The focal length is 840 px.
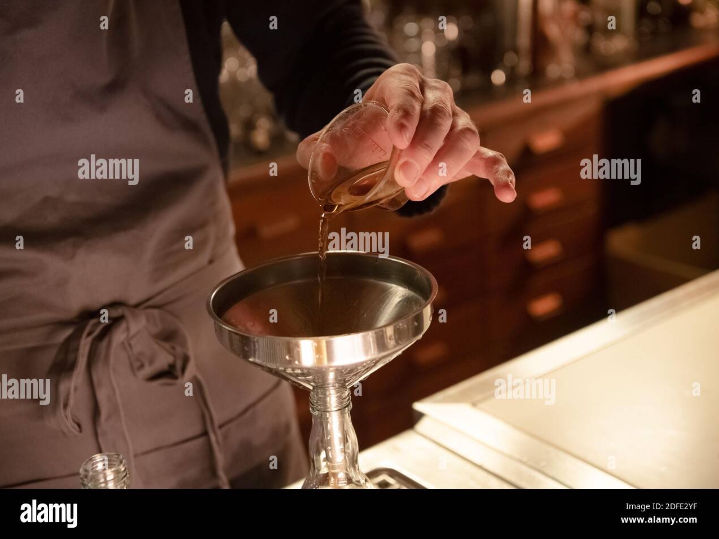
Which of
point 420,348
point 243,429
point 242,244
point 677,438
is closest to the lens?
point 677,438

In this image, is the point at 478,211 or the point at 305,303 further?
the point at 478,211

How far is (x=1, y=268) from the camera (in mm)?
1057

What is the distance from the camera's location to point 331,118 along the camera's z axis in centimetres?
125

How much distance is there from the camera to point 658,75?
308 cm

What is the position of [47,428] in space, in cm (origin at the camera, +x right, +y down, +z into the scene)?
(-41, 21, 110)

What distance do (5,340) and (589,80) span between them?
2.32m

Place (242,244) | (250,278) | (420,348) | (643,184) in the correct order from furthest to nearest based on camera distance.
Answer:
(643,184), (420,348), (242,244), (250,278)

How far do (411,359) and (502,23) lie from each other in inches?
50.2

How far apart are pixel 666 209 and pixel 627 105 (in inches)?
20.9

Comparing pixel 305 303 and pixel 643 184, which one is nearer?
pixel 305 303

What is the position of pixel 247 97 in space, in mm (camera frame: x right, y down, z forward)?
(-327, -502, 2445)

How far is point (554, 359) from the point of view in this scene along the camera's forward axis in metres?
1.23

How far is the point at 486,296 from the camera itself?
2.79m

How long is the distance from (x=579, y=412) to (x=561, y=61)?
7.11 ft

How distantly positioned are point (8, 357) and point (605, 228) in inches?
98.1

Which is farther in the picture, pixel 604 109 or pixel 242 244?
pixel 604 109

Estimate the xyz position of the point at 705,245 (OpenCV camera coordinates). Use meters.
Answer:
(1.39, -0.10, 3.38)

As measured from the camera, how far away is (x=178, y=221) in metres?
1.18

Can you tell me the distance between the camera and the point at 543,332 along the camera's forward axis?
3.01 meters

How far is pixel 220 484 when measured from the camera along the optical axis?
119 cm

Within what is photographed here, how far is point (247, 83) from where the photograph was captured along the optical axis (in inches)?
95.6

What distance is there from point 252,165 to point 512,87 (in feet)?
3.52
